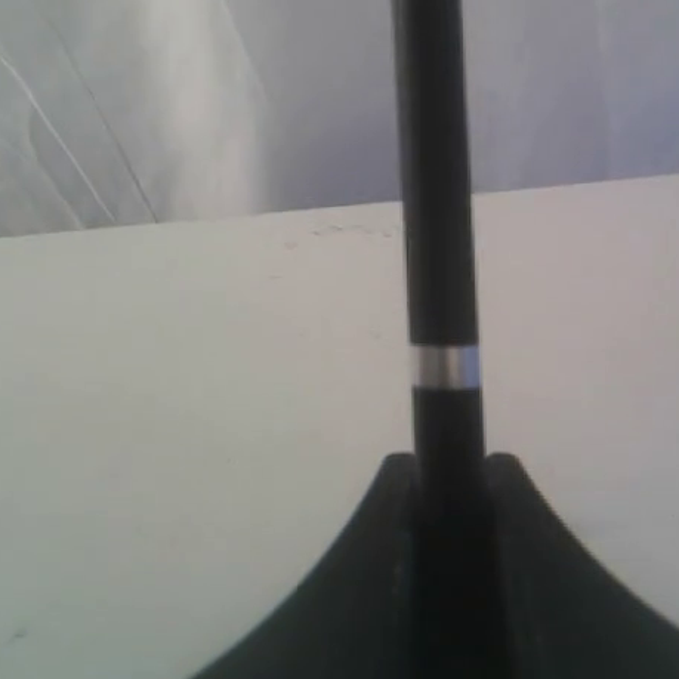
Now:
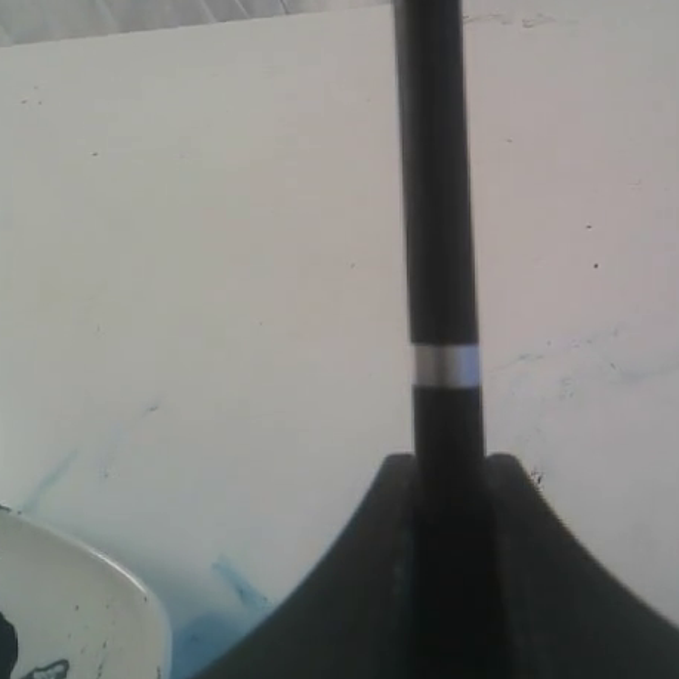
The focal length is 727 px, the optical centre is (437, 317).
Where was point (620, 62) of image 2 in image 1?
hidden
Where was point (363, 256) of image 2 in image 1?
[244, 457]
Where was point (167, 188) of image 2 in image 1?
[36, 400]
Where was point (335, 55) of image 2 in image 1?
[207, 262]
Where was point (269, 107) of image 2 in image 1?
[143, 313]
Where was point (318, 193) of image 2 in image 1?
[196, 396]
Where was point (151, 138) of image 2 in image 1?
[18, 348]
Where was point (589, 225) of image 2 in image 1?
hidden
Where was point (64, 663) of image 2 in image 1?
out of view
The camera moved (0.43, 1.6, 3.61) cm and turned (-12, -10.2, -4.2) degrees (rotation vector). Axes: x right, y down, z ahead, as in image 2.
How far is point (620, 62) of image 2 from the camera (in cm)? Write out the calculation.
Same point in image 1: hidden, so can't triangulate
Depth by eye ≈ 38.4 cm
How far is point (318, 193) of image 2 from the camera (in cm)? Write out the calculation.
Same point in image 1: (196, 396)
Lens distortion: small
Without the rotation = (196, 396) rotated by (12, 10.2, 4.2) degrees = (334, 230)
Disparity in y = 230 − 193 = 37 px
Pixels from centre = 230 − 317 = -87 px
Depth = (focal length × move down − pixels from centre × move ahead) / disparity = (727 × 1.6 − (-87) × 3.61) / 37 = (1163.2 − (-314.07)) / 37 = 1477.27 / 37 = 39.9 cm
